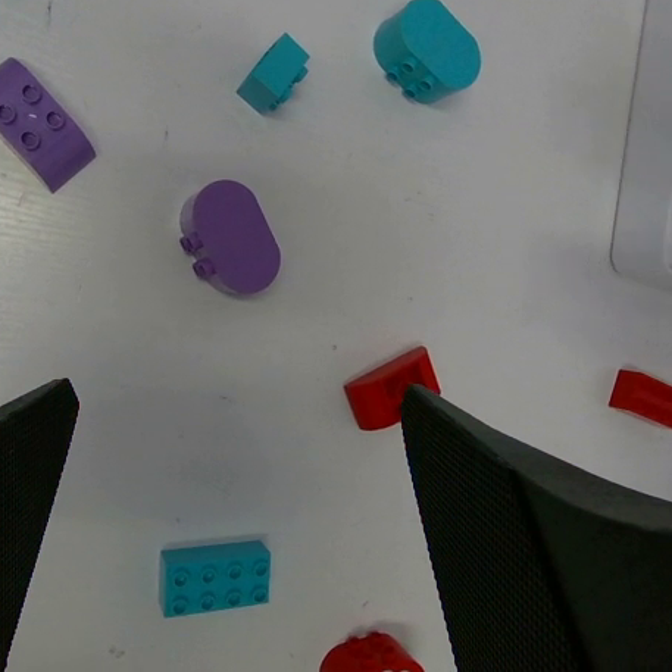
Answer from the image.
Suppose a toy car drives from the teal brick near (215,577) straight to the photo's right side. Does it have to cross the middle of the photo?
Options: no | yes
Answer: yes
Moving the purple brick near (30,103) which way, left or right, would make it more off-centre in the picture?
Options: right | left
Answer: left
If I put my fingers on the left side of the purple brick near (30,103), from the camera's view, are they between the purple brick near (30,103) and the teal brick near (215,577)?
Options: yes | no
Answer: no
